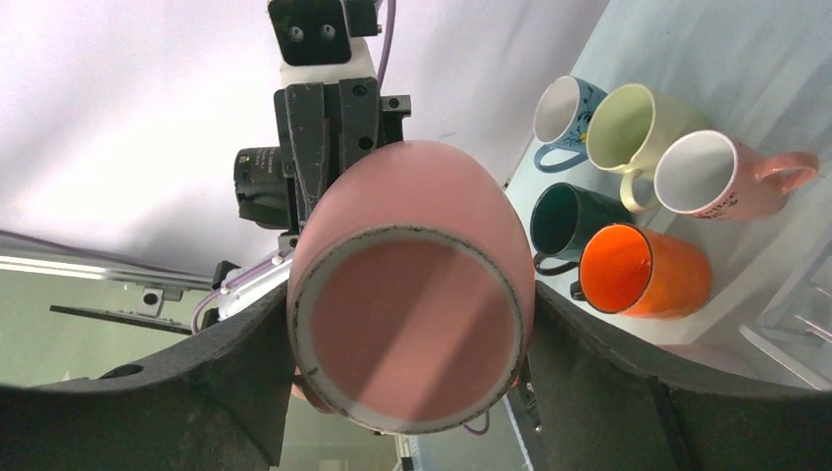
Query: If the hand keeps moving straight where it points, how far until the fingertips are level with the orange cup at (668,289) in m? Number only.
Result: 0.115
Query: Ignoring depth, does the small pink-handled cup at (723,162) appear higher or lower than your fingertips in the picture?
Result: higher
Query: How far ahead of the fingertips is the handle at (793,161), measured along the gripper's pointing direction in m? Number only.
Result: 0.140
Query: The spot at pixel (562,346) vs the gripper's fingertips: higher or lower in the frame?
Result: lower
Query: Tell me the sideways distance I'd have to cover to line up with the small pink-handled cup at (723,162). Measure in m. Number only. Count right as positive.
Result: +0.258
